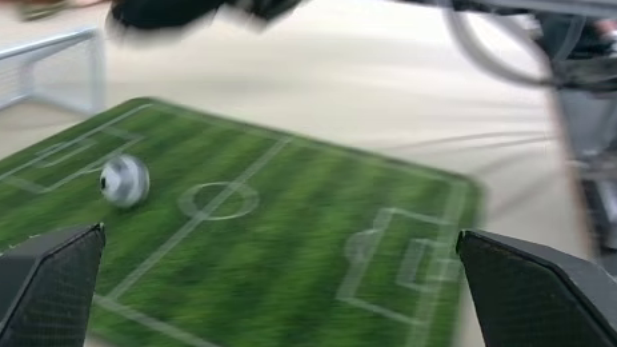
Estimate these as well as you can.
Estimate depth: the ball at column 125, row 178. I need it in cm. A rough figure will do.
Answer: 24 cm.
